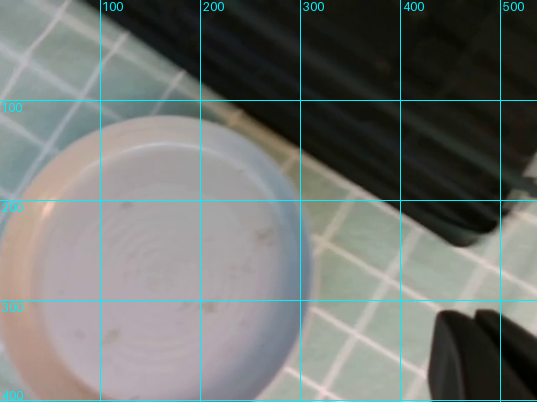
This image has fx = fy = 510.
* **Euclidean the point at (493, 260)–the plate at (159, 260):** 227 millimeters
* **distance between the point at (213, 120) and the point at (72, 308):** 158 millimeters
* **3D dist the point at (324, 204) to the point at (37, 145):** 207 millimeters
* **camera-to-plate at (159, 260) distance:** 333 millimeters
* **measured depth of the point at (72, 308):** 328 millimeters
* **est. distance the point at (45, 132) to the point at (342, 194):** 216 millimeters
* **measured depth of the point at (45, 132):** 365 millimeters
